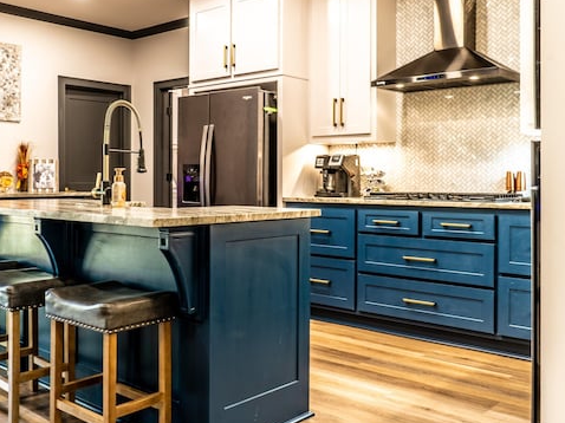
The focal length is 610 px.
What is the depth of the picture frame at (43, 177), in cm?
604.3
